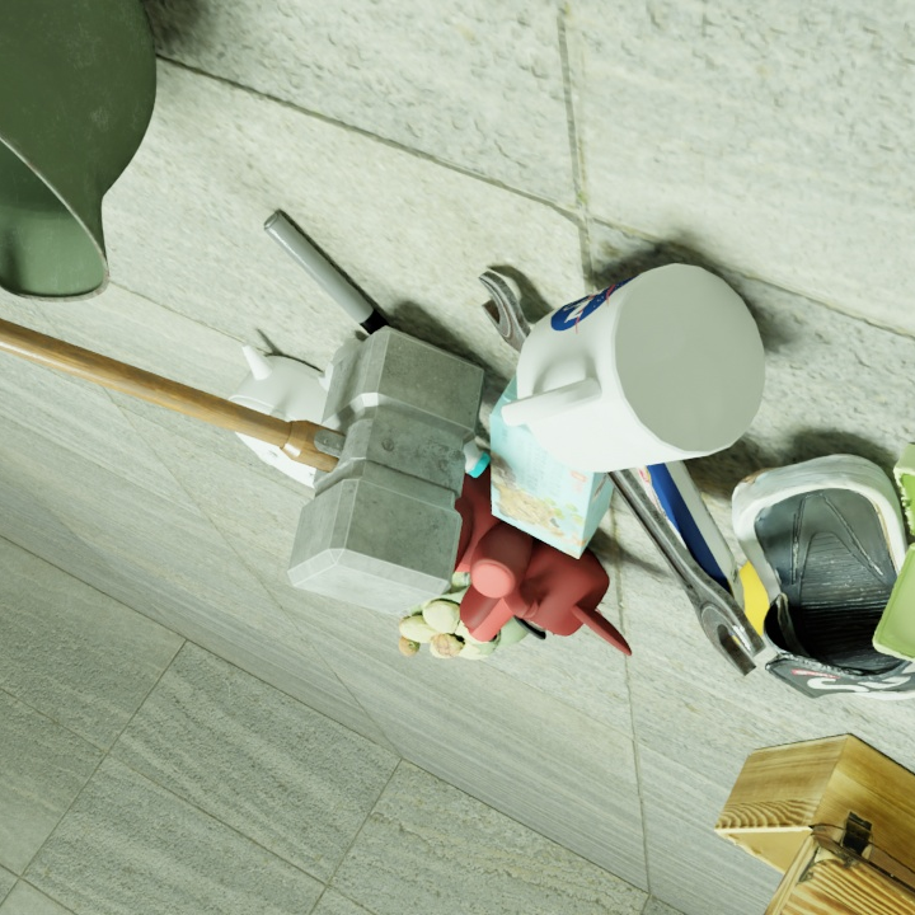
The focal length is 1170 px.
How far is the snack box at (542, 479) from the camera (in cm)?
78.7
